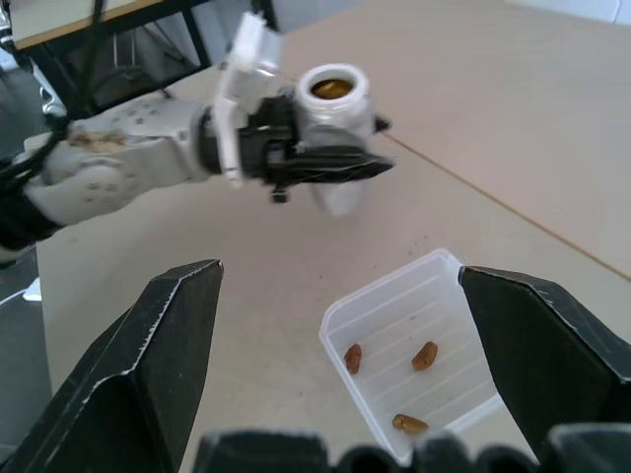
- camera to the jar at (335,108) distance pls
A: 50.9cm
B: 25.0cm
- B
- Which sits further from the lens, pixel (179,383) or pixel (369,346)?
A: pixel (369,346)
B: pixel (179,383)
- A
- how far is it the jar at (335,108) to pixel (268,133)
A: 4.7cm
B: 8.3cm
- A
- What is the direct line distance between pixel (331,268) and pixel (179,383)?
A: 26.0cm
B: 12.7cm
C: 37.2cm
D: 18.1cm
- A
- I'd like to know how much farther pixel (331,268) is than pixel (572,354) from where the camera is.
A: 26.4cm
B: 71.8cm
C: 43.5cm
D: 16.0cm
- A
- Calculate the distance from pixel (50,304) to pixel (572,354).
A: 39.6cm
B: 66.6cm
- A
